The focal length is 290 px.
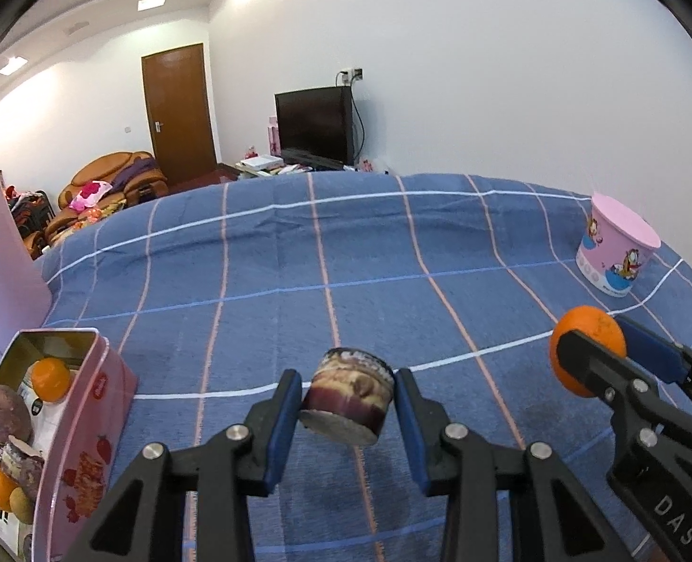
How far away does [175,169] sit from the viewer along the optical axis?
3291mm

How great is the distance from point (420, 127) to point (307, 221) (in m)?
1.150

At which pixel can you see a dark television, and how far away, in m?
(315, 124), 1.482 m

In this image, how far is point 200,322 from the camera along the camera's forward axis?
0.664ft

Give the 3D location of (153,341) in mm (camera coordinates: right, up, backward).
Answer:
(-150, -44, -186)

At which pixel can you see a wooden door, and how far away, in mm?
(179, 110), 2936 mm

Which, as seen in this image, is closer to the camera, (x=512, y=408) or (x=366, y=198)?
(x=512, y=408)

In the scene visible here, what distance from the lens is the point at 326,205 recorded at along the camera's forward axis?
265 millimetres

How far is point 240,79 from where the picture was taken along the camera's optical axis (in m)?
2.329

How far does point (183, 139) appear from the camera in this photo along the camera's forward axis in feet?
10.410

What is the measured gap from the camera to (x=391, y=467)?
11.8cm

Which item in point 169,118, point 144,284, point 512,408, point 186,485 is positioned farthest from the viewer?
point 169,118

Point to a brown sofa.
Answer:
(109, 175)

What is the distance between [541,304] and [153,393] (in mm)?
307

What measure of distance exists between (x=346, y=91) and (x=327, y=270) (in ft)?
4.385

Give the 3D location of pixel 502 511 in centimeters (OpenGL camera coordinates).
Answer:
(7.5, -10.7, -8.9)

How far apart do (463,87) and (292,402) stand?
1.227 m

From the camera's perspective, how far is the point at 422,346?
0.182m

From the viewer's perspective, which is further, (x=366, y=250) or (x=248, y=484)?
(x=366, y=250)

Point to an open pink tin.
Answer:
(95, 405)

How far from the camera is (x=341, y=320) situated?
0.203 meters

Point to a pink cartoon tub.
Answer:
(614, 252)

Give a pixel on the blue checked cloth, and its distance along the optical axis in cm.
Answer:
(355, 244), 26.2 cm
